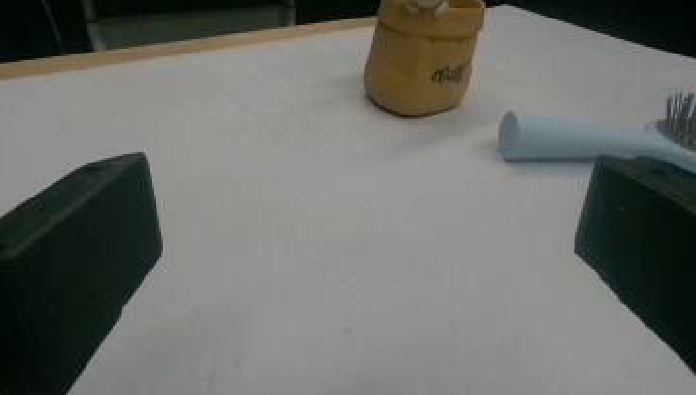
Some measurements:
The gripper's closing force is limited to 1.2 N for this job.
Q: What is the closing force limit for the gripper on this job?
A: The closing force limit is 1.2 N.
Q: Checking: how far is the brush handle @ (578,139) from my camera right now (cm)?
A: 27.1 centimetres
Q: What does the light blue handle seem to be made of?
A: It looks like smooth plastic.
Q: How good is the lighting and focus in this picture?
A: The picture is rather dim and a little soft and grainy, but the main objects are still easy to make out.
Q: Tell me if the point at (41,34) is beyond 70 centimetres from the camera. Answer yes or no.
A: yes
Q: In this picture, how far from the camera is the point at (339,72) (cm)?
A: 38.1 centimetres
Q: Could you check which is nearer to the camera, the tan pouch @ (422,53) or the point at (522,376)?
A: the point at (522,376)
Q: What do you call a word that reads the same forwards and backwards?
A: A palindrome
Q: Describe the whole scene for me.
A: A white tabletop stretches away from the camera, with a tan, sack-shaped object near the back and a pale blue hairbrush to the right. Two dark gripper fingers come in from the left and right edges. The area behind the table is dark.
